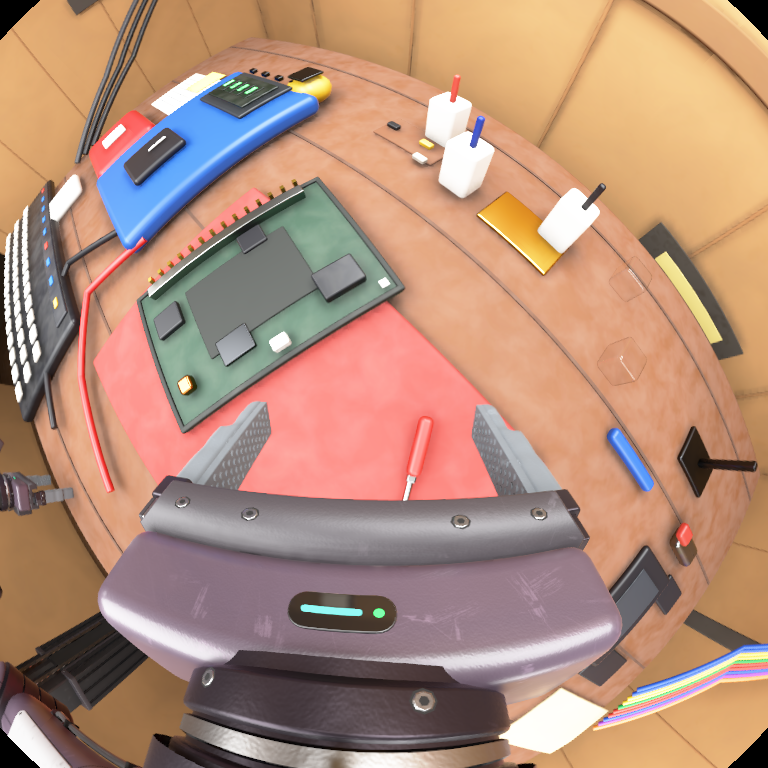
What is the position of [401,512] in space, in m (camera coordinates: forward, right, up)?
(0.070, 0.004, -0.031)

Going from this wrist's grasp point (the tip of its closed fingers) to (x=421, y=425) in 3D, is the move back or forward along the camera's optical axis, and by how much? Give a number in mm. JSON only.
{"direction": "forward", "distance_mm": 185}

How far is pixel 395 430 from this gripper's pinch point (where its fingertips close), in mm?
205

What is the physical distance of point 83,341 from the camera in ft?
1.201

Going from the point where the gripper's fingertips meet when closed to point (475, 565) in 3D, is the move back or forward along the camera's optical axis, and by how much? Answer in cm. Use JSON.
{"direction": "back", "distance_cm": 10.9}

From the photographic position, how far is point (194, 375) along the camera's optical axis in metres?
0.362

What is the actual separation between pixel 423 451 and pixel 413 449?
1.2 cm

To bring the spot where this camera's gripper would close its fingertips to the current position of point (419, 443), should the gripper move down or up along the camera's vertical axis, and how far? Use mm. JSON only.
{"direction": "down", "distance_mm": 48}

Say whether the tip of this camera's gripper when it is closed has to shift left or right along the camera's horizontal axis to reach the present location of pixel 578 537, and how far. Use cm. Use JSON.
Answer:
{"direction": "right", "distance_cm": 5.3}

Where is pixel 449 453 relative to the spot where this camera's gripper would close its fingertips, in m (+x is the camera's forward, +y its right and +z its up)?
(0.197, 0.086, -0.064)

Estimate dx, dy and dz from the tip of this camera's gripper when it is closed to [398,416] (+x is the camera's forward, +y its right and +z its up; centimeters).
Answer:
(20.3, 2.4, -1.9)

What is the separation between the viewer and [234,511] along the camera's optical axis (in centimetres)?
6.6

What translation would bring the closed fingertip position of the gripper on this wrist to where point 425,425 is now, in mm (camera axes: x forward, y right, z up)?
(184, 54, -28)

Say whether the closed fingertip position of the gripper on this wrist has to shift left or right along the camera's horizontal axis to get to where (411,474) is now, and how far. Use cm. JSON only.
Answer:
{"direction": "right", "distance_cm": 3.8}

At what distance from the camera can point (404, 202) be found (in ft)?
1.366

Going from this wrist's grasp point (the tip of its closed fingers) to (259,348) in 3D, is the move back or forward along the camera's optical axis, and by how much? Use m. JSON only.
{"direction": "forward", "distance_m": 0.203}

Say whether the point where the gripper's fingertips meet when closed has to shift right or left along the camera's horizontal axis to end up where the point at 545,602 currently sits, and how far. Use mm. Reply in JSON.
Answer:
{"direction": "right", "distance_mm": 37}

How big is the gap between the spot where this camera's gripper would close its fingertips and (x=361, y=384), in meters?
0.210

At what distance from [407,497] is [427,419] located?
0.095m
